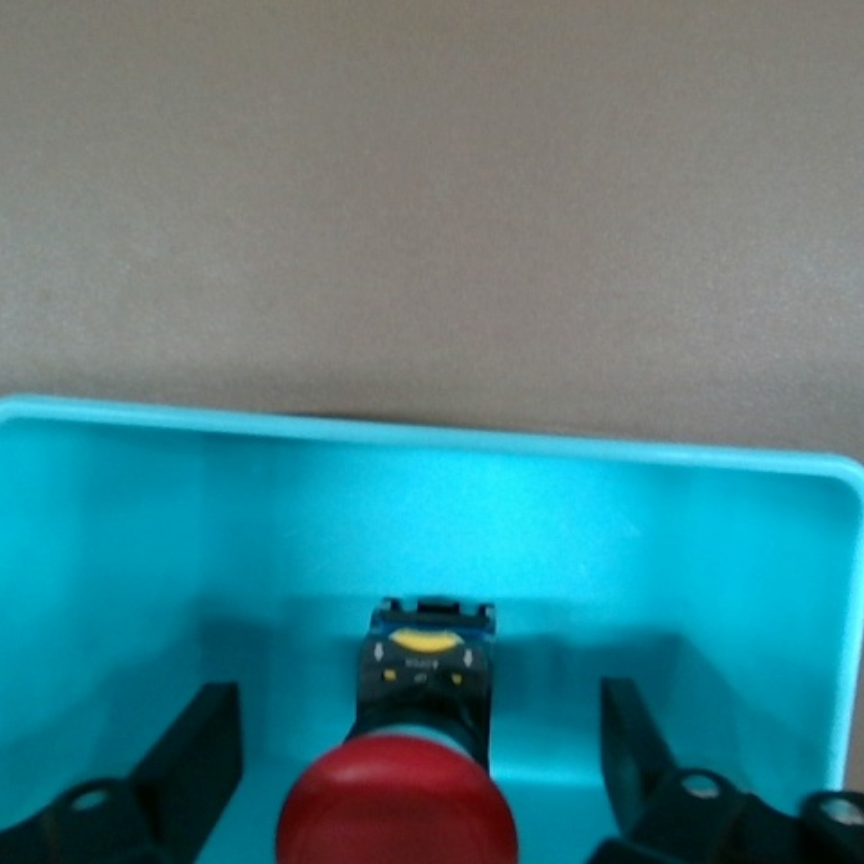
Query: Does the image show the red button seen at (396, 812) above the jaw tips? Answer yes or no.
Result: No
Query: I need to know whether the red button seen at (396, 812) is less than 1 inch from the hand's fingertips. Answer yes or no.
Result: No
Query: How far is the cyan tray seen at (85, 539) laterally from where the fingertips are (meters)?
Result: Left 0.063 meters
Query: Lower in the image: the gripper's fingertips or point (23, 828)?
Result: Point (23, 828)
